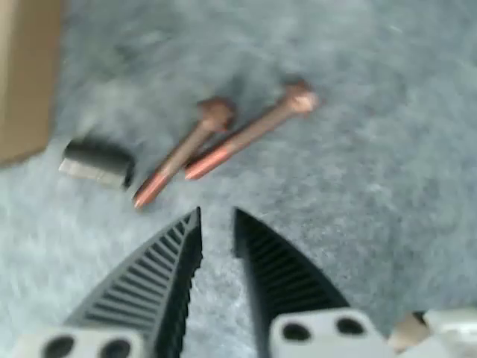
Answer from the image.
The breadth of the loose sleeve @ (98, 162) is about 21 millimeters.
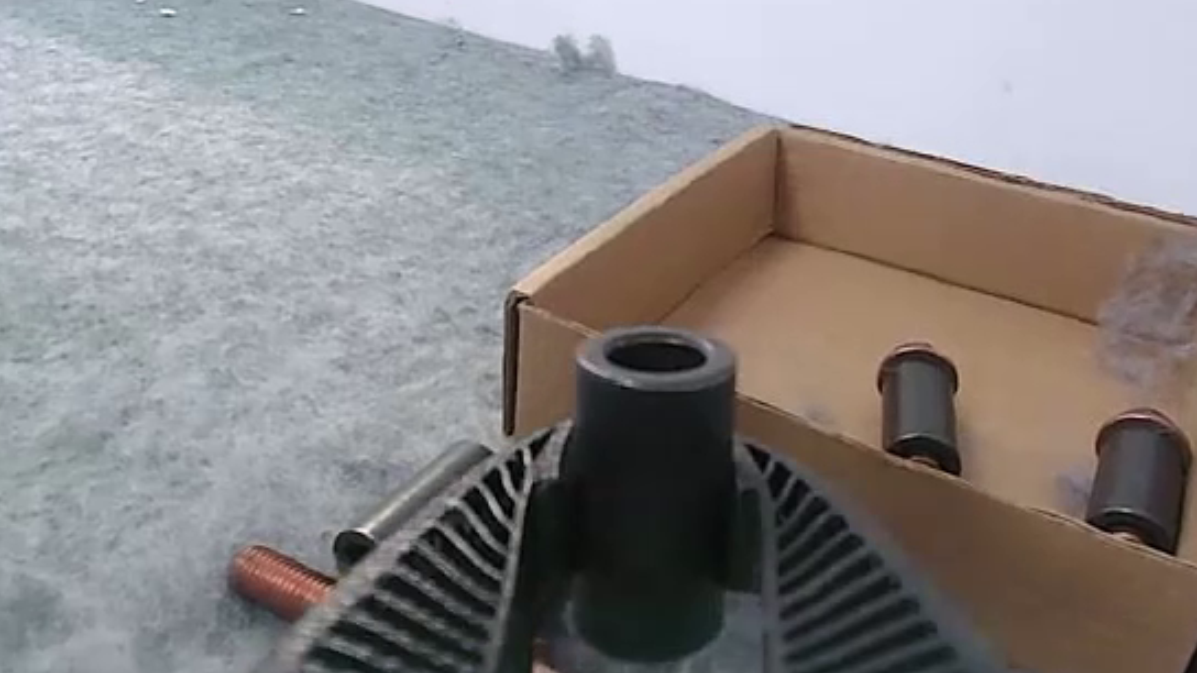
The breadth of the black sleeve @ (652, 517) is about 20 millimeters.
